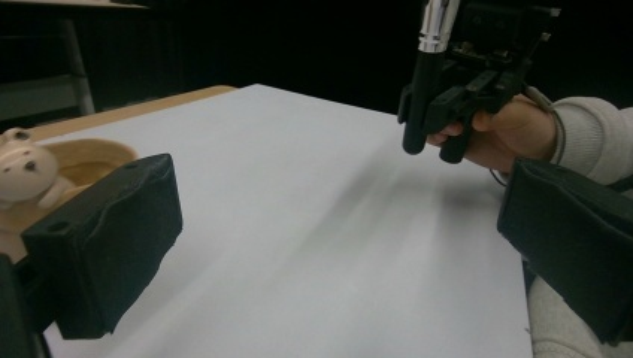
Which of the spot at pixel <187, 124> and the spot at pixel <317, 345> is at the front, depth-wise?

the spot at pixel <317, 345>

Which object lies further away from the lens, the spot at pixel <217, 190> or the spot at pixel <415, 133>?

the spot at pixel <217, 190>

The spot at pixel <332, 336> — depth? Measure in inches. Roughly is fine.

about 8 in

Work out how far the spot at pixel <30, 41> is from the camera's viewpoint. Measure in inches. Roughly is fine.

about 55 in

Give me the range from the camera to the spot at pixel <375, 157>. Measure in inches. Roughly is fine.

about 17 in

